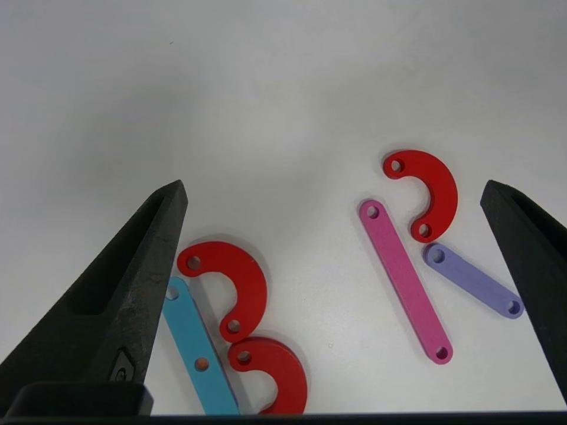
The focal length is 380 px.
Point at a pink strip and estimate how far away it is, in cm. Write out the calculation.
Position in the image: (372, 214)
Edges: (366, 201), (445, 363)
Size in the image = sqrt((445 - 366)**2 + (363 - 201)**2) = 180 px
True size ~ 13.2 cm
Distance = focal length * true size / size in the image = 380 * 13.2 / 180 = 27.9 cm
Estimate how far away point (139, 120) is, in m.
0.257
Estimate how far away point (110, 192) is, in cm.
25.4
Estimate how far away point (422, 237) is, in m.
0.274
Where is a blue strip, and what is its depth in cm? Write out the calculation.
Position in the image: (181, 310)
Edges: (181, 355), (211, 343)
Size in the image = sqrt((211 - 181)**2 + (355 - 343)**2) = 32 px
True size ~ 2.1 cm
Distance = focal length * true size / size in the image = 380 * 2.1 / 32 = 24.9 cm
